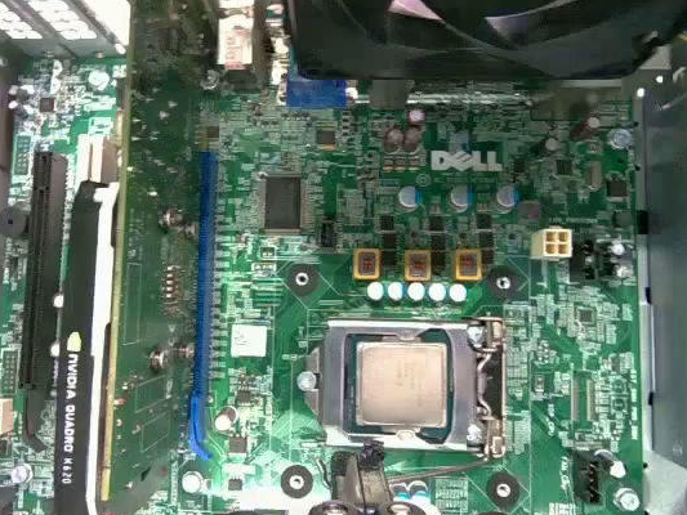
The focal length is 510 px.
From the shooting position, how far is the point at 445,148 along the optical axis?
195mm

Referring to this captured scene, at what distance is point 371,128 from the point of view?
0.196 meters

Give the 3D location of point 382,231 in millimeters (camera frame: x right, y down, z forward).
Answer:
(14, -10, 192)

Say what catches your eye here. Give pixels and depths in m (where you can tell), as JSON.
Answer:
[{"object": "black fan", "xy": [465, 12]}, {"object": "graphics card", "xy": [85, 334]}, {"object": "dark metal-framed socket", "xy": [402, 383], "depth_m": 0.182}]

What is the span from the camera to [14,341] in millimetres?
192

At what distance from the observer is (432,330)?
183mm

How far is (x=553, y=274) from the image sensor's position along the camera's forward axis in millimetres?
192

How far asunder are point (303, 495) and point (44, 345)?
0.111m

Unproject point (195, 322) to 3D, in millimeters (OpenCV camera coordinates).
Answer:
(-56, 25, 190)

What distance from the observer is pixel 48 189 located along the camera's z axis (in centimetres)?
18.9

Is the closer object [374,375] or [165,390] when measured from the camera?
[165,390]

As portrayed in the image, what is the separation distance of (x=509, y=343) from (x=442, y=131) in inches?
3.24

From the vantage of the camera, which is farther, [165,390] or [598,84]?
[598,84]

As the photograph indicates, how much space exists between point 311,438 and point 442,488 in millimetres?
50

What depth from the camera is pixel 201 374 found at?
0.183 m

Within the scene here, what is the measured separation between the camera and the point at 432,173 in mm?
194

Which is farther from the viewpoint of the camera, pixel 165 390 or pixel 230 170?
pixel 230 170

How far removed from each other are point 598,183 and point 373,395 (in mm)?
116
